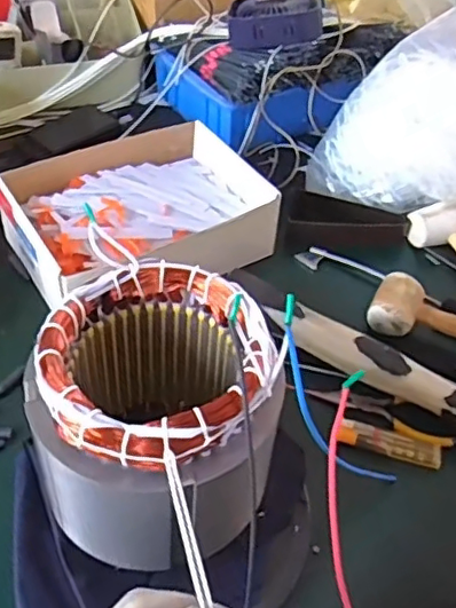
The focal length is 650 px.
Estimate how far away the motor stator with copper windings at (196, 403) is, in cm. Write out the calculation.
Edges: (152, 260), (152, 572)
Physical size: about 20.0 cm
Apparent size = 572 - 260 = 312 px
Distance from the camera = focal length * physical size / apparent size = 650 * 20.0 / 312 = 41.7 cm
